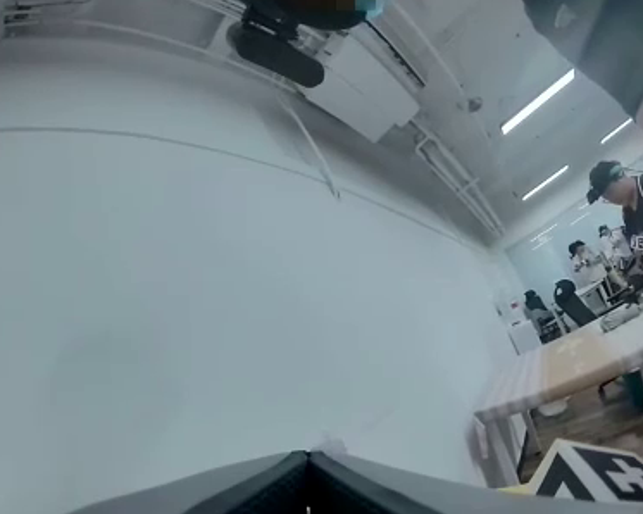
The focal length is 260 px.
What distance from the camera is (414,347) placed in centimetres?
110.3

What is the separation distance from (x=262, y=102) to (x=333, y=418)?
208.7 cm

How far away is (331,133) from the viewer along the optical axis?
8.225ft

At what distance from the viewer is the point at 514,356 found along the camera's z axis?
97.31 inches

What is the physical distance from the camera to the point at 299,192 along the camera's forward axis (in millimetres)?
1293

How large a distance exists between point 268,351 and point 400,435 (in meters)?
0.550

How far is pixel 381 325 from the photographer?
103.5 cm

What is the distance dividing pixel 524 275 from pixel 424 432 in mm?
6661

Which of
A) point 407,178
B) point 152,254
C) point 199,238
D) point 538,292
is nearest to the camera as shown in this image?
point 152,254

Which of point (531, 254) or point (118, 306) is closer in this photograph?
point (118, 306)

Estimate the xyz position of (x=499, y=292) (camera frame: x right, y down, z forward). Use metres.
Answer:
(2.727, 0.419, 3.596)

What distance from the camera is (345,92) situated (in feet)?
6.231

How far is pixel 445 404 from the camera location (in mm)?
1000

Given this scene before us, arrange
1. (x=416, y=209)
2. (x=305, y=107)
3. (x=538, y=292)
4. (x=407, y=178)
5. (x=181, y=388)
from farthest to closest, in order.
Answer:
(x=538, y=292) > (x=407, y=178) > (x=416, y=209) > (x=305, y=107) > (x=181, y=388)

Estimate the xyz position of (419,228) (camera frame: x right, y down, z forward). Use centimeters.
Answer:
(89.0, -27.9, 236.5)

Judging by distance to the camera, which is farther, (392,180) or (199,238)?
(392,180)

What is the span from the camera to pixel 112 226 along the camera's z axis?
0.579 m

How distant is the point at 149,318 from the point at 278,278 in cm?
41.6

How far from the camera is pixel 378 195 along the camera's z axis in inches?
82.86

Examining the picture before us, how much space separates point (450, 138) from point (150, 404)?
441.3cm

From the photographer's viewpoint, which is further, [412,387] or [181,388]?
[412,387]

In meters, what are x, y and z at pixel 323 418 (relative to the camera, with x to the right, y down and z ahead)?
(0.009, 0.420, 0.593)

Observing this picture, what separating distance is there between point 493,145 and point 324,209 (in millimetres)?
4136
